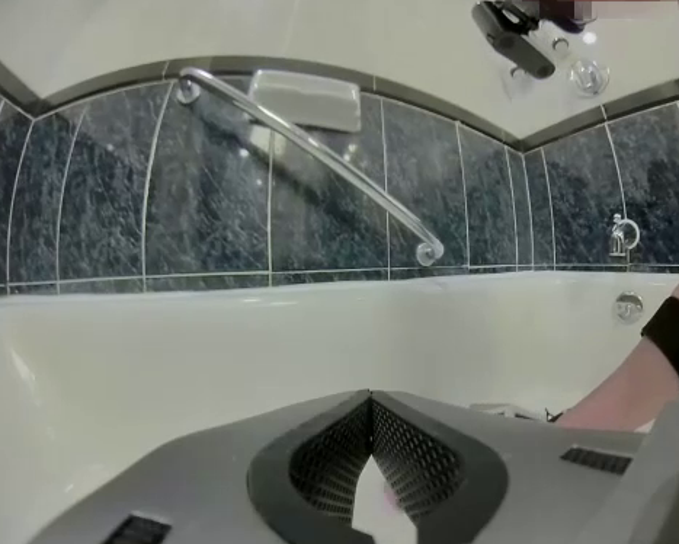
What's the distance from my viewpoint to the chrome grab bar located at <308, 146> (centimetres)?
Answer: 31.5 centimetres
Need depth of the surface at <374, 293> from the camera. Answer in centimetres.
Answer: 39.7 centimetres
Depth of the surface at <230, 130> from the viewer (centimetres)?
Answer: 35.6 centimetres
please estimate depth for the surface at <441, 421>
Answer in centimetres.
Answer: 7.1 centimetres
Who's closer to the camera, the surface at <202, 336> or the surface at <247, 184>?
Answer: the surface at <202, 336>
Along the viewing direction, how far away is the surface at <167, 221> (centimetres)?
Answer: 33.5 centimetres
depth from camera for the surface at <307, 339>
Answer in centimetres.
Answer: 35.4 centimetres
